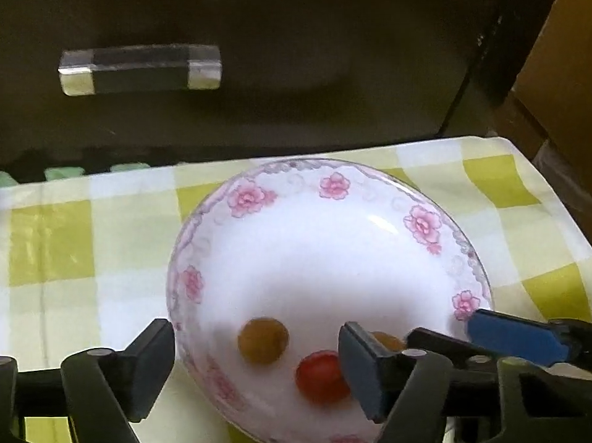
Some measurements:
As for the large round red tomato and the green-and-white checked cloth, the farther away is the green-and-white checked cloth.
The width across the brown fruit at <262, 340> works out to 2.7 centimeters.
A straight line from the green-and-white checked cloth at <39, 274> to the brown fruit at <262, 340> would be 13.7 centimeters long.
